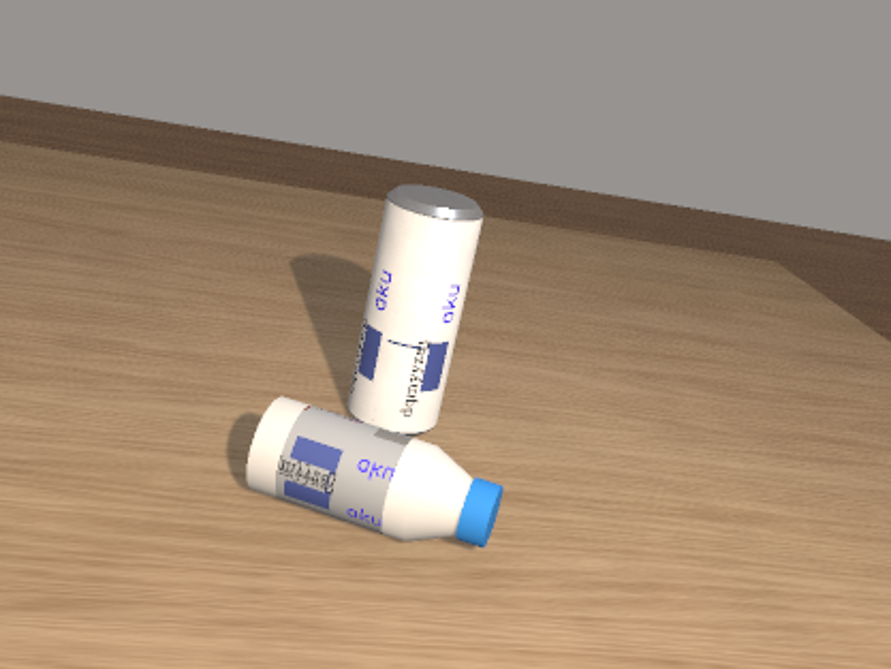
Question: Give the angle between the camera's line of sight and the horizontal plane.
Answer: approx. 20 deg

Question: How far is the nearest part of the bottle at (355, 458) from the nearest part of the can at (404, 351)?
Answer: approx. 6.6cm

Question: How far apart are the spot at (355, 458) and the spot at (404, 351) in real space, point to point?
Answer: approx. 10.9cm

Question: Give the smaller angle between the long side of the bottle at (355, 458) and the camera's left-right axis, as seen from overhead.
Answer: approx. 16 deg

